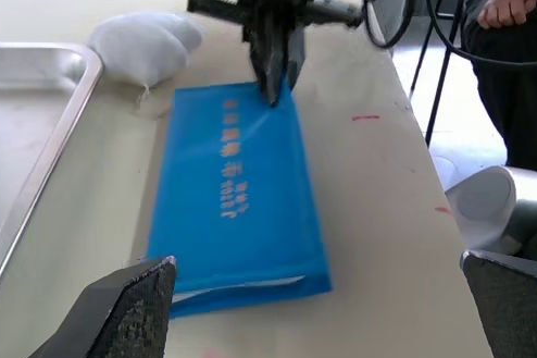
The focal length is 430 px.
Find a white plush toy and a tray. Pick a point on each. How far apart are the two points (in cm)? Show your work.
White plush toy: pixel (145, 46), depth ~ 30.8 cm
Tray: pixel (8, 100), depth ~ 31.9 cm
Offset in the image plane ~ 11.3 cm
Depth offset = 31.9 - 30.8 = 1.1 cm
Distance = sqrt(offset in the image plane**2 + depth offset**2) = sqrt(11.3**2 + 1.1**2) = 11.4 cm
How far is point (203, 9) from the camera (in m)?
0.293
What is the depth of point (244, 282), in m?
0.186
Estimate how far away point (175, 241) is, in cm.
20.6
